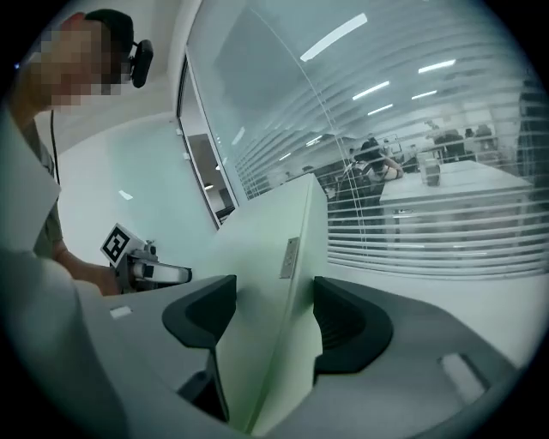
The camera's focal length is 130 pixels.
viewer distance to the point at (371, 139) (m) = 0.189
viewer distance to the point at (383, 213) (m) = 0.228
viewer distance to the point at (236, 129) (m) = 0.441
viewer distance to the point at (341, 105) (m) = 0.196
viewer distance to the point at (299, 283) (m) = 0.085
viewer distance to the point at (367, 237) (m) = 0.273
